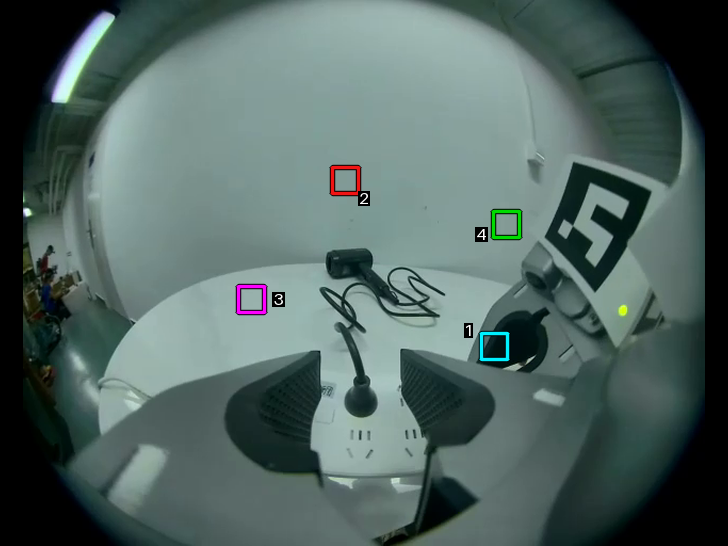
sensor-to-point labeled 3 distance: 29.3 cm.
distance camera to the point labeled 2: 46.8 cm.
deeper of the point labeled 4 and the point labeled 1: The point labeled 4.
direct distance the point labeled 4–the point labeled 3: 91.1 cm.
